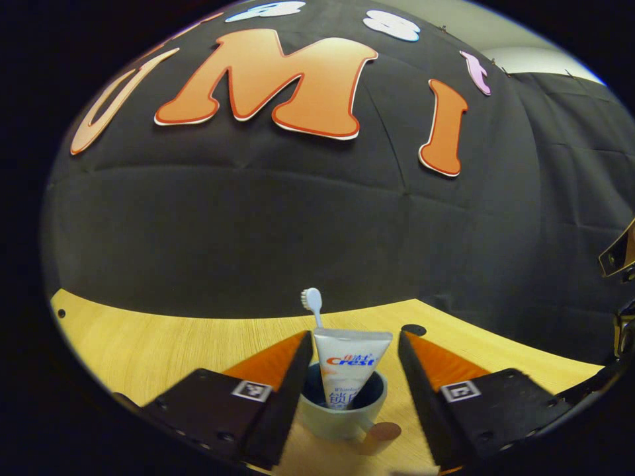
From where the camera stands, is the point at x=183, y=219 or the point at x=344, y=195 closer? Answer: the point at x=183, y=219
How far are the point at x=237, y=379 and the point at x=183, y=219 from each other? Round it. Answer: 32 cm
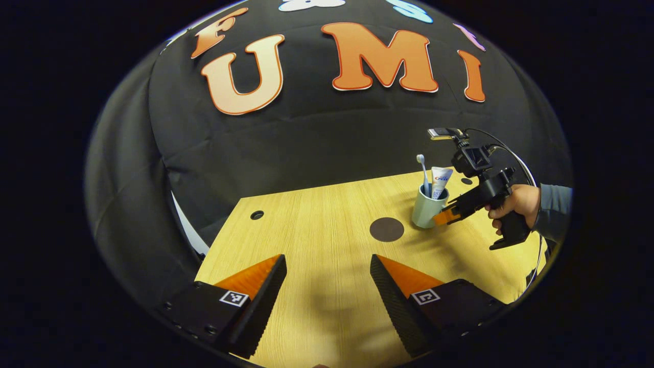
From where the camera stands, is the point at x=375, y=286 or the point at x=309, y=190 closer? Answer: the point at x=375, y=286
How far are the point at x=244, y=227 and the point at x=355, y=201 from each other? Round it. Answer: 39 cm
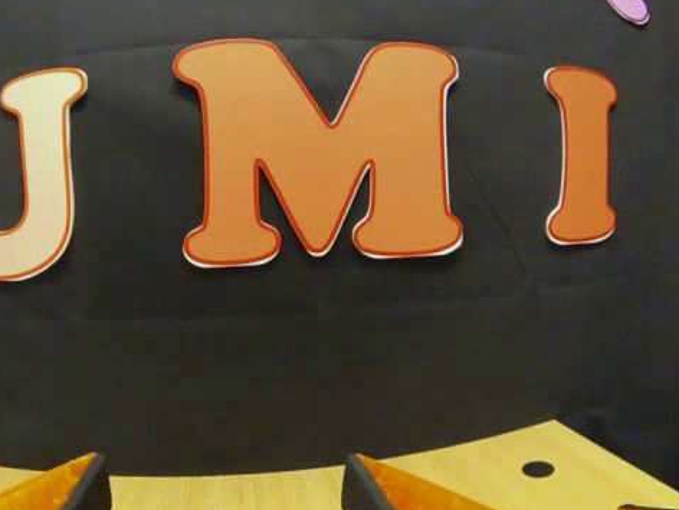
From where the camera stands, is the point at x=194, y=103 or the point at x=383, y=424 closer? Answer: the point at x=194, y=103
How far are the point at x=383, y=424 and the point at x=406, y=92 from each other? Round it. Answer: 52 cm
